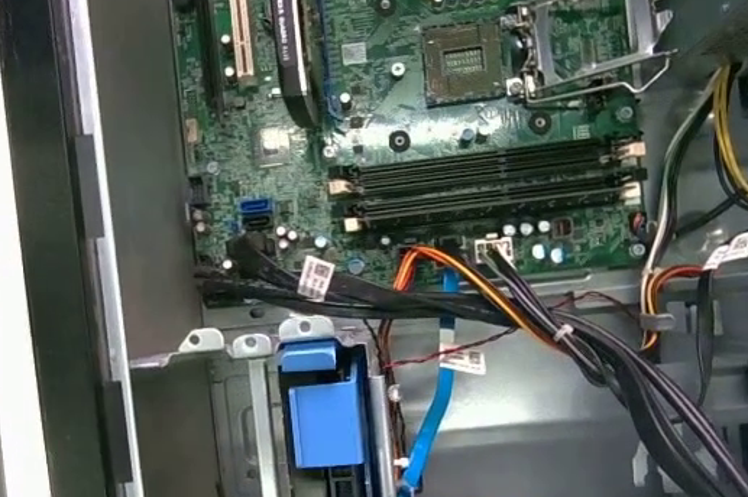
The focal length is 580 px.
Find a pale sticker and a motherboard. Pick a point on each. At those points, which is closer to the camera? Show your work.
Pale sticker: pixel (316, 270), depth ~ 25.0 cm
Motherboard: pixel (371, 119), depth ~ 31.8 cm
Depths: 25.0 < 31.8
Answer: pale sticker
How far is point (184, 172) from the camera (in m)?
0.317
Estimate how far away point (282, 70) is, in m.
0.253
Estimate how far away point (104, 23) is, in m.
0.225
